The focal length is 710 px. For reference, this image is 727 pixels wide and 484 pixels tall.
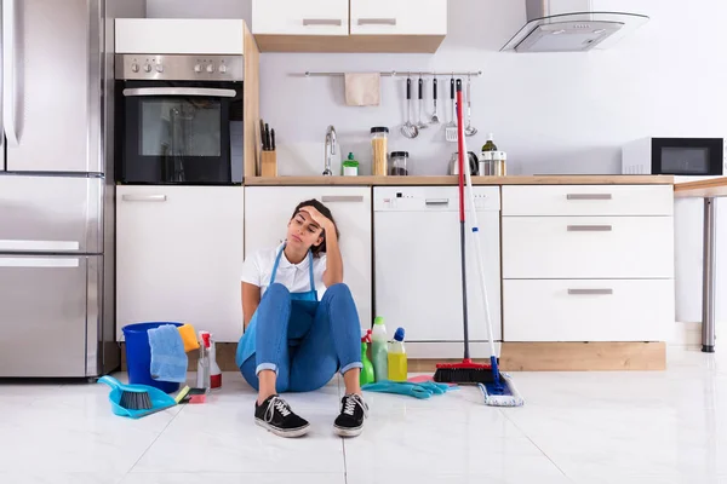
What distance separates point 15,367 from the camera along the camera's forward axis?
2.87 meters

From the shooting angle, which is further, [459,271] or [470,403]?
[459,271]

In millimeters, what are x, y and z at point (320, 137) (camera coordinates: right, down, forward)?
(-226, -551, 3746)

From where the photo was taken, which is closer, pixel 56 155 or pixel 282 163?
pixel 56 155

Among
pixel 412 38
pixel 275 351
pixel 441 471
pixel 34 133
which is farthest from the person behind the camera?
pixel 412 38

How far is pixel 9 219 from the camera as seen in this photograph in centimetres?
287

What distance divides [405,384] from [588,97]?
6.58 ft

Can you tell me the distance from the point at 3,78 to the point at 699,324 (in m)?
3.58

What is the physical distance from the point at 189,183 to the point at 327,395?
113 cm

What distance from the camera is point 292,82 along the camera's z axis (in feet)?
12.3

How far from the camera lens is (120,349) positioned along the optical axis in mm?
3158

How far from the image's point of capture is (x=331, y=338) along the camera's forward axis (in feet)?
8.13

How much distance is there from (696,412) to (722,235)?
1.78 m

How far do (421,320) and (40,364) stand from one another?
1.58 metres

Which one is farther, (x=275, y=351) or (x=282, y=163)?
(x=282, y=163)

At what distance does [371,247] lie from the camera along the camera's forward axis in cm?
315

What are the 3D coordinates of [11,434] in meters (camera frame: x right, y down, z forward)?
(-1.05, 0.58, 2.12)

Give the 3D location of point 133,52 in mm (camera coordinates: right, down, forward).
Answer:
(-1003, -828, 3111)

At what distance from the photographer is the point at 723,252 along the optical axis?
3.88m

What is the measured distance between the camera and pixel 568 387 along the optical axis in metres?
2.81

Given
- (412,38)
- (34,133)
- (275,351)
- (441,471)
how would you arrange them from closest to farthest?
(441,471), (275,351), (34,133), (412,38)

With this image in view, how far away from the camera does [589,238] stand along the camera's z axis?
313 cm

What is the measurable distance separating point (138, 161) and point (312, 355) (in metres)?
1.22
